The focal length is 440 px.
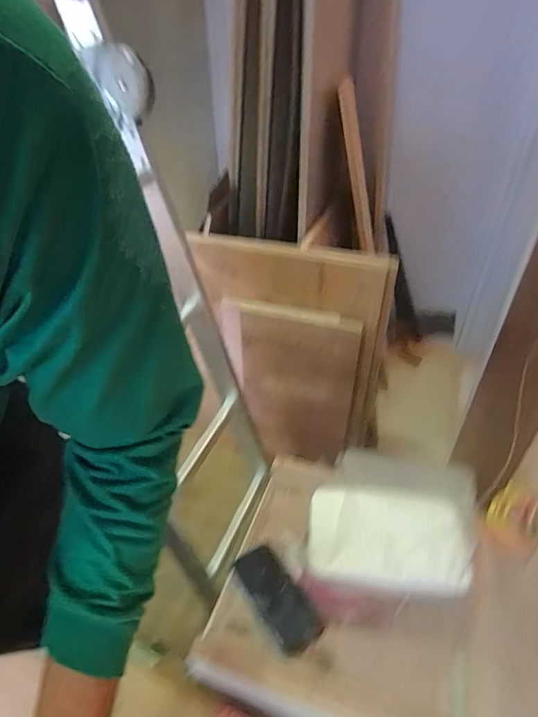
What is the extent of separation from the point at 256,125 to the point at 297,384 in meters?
0.707

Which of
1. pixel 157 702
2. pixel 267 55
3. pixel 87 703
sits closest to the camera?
pixel 87 703

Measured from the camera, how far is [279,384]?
3.834 ft

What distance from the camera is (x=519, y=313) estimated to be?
0.848 meters

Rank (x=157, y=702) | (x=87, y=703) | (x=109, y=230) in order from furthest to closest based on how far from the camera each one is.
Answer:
(x=157, y=702) > (x=87, y=703) > (x=109, y=230)

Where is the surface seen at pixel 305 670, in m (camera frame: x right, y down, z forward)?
(0.047, 0.405, 0.565)

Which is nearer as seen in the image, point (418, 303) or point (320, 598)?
point (320, 598)

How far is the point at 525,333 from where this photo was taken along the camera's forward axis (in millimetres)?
861

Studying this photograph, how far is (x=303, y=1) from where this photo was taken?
868 millimetres

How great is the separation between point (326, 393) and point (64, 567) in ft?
2.718

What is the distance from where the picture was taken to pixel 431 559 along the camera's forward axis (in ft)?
1.868

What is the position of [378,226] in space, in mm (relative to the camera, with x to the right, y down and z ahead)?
(370, -448, 1475)

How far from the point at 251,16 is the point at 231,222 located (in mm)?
508

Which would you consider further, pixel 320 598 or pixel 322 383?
pixel 322 383

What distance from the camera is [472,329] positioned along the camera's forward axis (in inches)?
61.56

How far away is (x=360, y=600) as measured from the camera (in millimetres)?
615

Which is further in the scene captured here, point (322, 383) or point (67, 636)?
point (322, 383)

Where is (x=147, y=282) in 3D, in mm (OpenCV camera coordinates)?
(-67, -42, 240)

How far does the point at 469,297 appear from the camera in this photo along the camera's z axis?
4.958 feet

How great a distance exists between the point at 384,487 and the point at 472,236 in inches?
40.40

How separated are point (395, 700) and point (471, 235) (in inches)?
49.24

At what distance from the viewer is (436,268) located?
1.499 meters

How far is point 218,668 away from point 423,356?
137.6 cm
